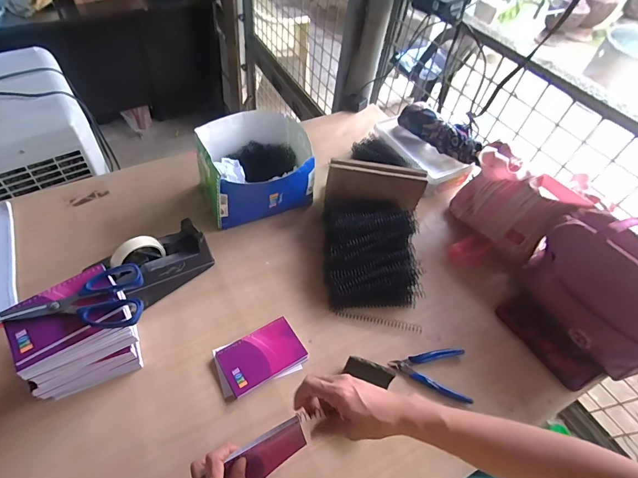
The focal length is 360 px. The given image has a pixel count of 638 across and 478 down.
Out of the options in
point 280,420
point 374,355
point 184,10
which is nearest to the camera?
point 280,420

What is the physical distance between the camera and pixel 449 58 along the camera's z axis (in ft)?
2.94

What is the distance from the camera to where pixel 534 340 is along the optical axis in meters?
0.70

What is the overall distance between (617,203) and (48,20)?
242.9cm

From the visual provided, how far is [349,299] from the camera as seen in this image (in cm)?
67.6

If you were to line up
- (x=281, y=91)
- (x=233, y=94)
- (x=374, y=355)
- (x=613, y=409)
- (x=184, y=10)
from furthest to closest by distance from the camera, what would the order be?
(x=233, y=94) > (x=184, y=10) > (x=281, y=91) > (x=613, y=409) > (x=374, y=355)

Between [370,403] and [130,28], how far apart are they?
2579mm

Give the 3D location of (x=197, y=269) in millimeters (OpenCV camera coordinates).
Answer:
(-228, 56, 652)

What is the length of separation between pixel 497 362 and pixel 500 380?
30mm

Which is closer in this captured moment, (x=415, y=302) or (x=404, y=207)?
(x=415, y=302)

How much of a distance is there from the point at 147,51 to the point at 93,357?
8.002 feet

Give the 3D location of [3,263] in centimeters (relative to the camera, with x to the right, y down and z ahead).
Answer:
(-61.2, 4.8, 63.8)

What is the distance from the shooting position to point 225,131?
2.575ft

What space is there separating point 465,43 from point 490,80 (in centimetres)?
10.0

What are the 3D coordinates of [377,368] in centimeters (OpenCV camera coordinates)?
(8.8, 20.4, 58.2)

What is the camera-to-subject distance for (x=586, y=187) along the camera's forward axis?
2.444 ft

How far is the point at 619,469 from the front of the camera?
1.139 feet

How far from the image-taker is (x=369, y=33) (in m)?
1.01

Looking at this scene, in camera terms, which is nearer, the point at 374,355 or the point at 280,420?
the point at 280,420

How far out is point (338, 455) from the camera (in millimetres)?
523

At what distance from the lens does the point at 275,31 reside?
1.62m

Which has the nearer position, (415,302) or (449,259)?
(415,302)

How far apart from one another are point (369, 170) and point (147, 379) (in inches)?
22.29
